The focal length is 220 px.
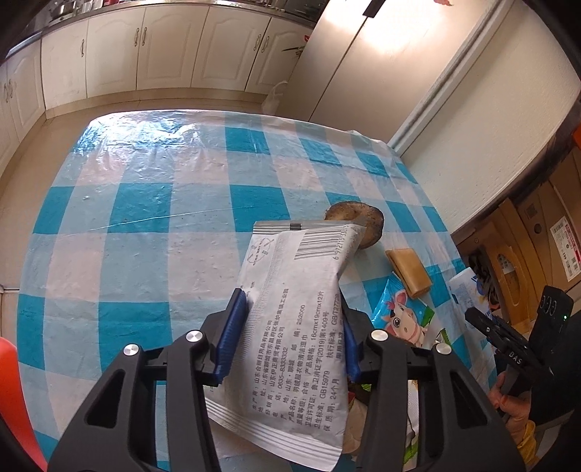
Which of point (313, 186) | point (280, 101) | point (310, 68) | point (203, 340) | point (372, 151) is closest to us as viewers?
point (203, 340)

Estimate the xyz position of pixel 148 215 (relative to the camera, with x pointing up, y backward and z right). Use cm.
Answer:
(1.8, -16.1, -11.7)

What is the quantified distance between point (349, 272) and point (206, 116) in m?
0.275

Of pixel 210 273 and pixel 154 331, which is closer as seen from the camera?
pixel 154 331

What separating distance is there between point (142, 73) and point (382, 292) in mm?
1724

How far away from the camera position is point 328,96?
0.823 meters

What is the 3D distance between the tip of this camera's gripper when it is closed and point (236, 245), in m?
0.069

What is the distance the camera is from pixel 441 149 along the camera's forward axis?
0.354m

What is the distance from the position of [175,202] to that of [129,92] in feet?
5.332

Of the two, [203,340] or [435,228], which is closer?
[203,340]

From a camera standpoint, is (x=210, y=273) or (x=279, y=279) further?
(x=210, y=273)

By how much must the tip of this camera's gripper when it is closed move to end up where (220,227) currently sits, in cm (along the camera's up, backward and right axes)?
(4.3, -5.2, -5.6)

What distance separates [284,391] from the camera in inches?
2.87

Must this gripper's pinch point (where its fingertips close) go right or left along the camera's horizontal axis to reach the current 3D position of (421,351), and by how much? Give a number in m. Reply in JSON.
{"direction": "right", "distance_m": 0.051}

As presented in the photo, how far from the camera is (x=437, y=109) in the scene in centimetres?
32.9

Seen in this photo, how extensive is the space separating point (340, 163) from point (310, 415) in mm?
314

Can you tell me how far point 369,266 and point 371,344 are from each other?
15.8 centimetres

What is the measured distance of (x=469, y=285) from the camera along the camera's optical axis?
0.198m

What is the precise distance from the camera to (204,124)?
253mm

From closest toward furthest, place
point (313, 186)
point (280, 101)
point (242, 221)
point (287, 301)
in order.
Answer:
point (287, 301) < point (242, 221) < point (313, 186) < point (280, 101)

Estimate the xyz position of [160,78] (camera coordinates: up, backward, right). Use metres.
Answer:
(1.080, -1.033, -0.865)

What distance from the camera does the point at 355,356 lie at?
7.1cm

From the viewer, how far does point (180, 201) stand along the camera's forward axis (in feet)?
0.591

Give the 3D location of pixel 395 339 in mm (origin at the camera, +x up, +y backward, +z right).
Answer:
(-40, -73, 42)

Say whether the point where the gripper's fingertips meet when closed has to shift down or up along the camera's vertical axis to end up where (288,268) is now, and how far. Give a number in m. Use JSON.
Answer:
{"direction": "up", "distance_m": 0.020}

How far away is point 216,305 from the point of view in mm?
146

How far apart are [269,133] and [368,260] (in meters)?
0.214
